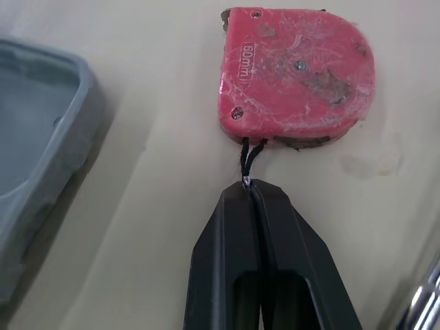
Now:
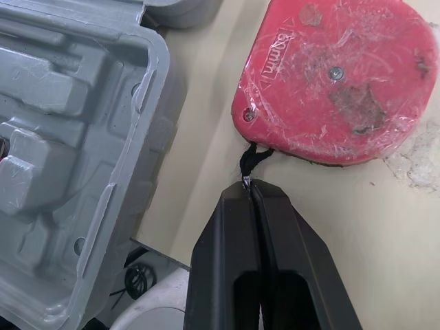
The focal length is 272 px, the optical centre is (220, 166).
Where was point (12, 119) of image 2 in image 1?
out of view
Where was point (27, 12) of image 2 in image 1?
out of view
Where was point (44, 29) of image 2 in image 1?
out of view
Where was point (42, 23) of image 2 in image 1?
out of view
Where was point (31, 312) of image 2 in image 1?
out of view
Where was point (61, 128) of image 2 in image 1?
out of view
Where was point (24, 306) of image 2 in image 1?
out of view
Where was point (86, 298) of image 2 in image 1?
out of view
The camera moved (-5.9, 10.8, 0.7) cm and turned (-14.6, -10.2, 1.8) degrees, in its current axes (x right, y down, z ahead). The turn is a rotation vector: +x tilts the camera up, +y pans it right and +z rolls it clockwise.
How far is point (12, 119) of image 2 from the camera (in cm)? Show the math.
In image 1: out of view, so can't triangulate
Estimated depth: about 12.6 cm
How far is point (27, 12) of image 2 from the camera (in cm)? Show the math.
In image 1: out of view, so can't triangulate
Estimated depth: about 11.5 cm
